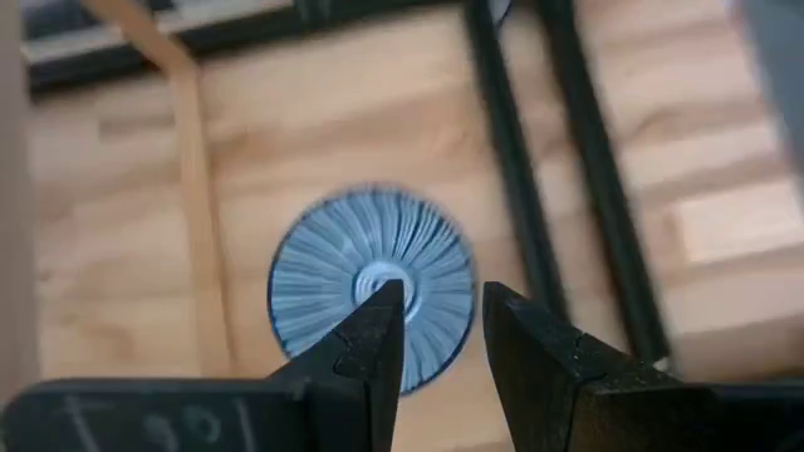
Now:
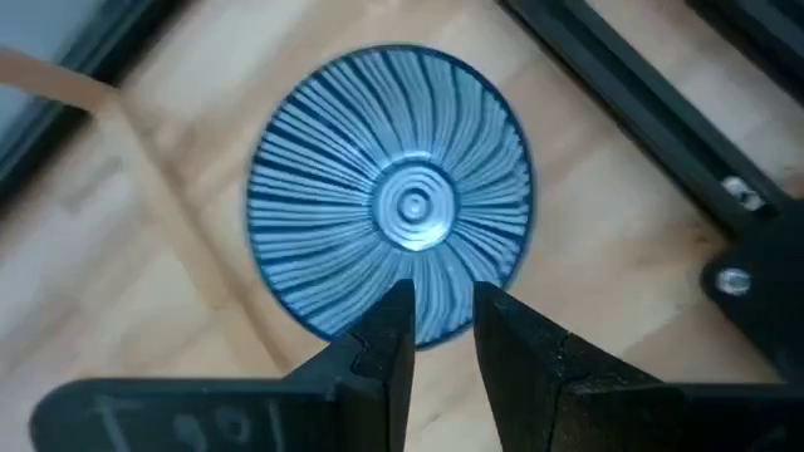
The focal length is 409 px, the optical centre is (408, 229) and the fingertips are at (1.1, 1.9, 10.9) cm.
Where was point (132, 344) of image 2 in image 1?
[106, 271]
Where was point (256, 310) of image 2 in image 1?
[229, 297]
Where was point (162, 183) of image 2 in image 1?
[203, 163]
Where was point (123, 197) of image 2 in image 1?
[162, 152]
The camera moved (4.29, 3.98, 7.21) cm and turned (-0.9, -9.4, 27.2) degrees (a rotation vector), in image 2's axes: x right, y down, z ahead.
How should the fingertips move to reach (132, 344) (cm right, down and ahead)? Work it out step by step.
In image 1: (106, 271)
Lens distortion: small
With the camera's turn undone = (106, 271) rotated by (0.9, 9.4, -27.2) degrees = (242, 367)
Disparity in x = 242 - 132 = 110 px
Pixels from centre = 242 - 408 = -166 px
Depth = (focal length * move right - pixels from centre * move ahead) / disparity = (409 * 4.29 - (-166) * 7.21) / 110 = (1754.61 - (-1196.86)) / 110 = 2951.47 / 110 = 26.8 cm
Right of the camera ~ -18.4 cm
Down from the camera ~ 7.7 cm
From the fingertips = (right, down, depth) - fingertips = (-18.4, 7.7, 26.8) - (1.1, 1.9, 10.9) = (-19.5, 5.8, 15.9) cm
Between the fingers? no
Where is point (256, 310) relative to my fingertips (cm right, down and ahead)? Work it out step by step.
In image 1: (229, 297)
Lens distortion: small
With the camera's turn undone = (229, 297) rotated by (0.9, 9.4, -27.2) degrees = (348, 343)
Disparity in x = 348 - 256 = 92 px
Pixels from centre = 348 - 408 = -60 px
Depth = (focal length * move right - pixels from centre * move ahead) / disparity = (409 * 4.29 - (-60) * 7.21) / 92 = (1754.61 - (-432.6)) / 92 = 2187.21 / 92 = 23.8 cm
Right of the camera = (x - centre x) * depth / focal length = (256 - 408) * 23.8 / 409 = -8.8 cm
Down from the camera = (y - centre y) * depth / focal length = (310 - 229) * 23.8 / 409 = 4.7 cm
From the fingertips = (right, down, depth) - fingertips = (-8.8, 4.7, 23.8) - (1.1, 1.9, 10.9) = (-9.9, 2.8, 12.9) cm
Between the fingers? no
